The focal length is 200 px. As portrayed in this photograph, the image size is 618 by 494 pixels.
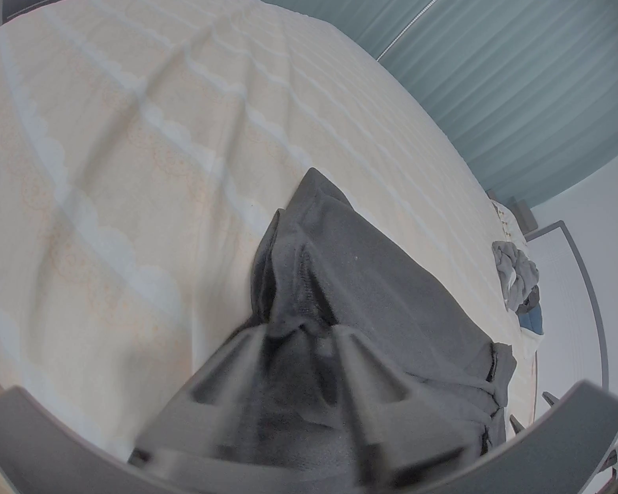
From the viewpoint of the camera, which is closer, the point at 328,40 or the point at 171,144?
the point at 171,144

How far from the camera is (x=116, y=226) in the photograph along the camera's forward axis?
2.91 inches

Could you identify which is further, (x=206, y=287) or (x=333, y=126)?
(x=333, y=126)

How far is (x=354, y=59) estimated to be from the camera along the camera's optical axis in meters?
0.49

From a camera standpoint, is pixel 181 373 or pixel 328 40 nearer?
pixel 181 373

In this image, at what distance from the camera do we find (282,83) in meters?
0.18

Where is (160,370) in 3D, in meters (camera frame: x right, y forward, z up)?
(-0.062, 0.068, -0.054)

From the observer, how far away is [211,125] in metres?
0.12

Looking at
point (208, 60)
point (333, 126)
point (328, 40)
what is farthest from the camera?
point (328, 40)

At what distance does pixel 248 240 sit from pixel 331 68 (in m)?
0.40

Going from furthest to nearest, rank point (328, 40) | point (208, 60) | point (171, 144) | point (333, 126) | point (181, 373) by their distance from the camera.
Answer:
point (328, 40) > point (333, 126) > point (208, 60) > point (171, 144) > point (181, 373)

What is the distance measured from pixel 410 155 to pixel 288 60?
0.875ft

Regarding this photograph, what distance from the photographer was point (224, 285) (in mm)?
97

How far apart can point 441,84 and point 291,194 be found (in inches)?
62.00

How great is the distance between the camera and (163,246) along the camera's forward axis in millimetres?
86

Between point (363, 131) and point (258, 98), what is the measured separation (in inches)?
6.25

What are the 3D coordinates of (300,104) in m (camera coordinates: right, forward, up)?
(-0.008, 0.190, 0.154)

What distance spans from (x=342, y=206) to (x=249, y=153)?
8.1cm

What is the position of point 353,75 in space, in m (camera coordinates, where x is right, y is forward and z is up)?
(0.108, 0.370, 0.389)

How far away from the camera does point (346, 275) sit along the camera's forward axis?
138 millimetres

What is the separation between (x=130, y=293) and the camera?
2.77 inches

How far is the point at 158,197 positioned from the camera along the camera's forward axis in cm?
9.0

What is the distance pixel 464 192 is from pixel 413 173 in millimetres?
408
